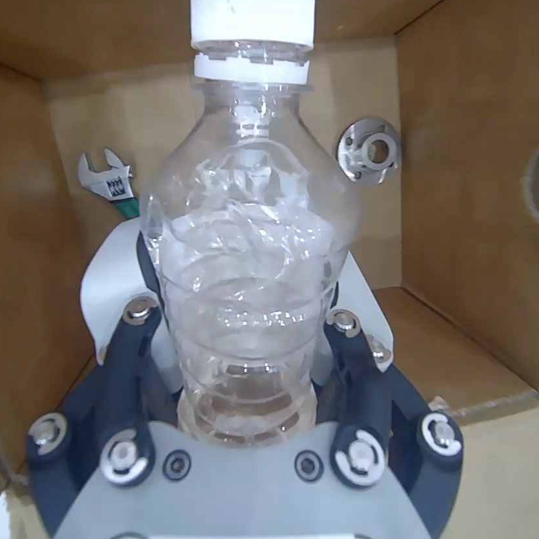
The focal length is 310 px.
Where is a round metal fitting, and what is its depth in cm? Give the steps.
Location: (369, 151)
Endpoints: (368, 117), (368, 183)
Apparent size = 183 − 117 = 66 px
True size ≈ 5.5 cm
Depth = focal length × true size / apparent size = 310 × 5.5 / 66 = 25.8 cm
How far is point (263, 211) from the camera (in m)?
0.083
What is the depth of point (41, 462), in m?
0.066
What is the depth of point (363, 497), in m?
0.055
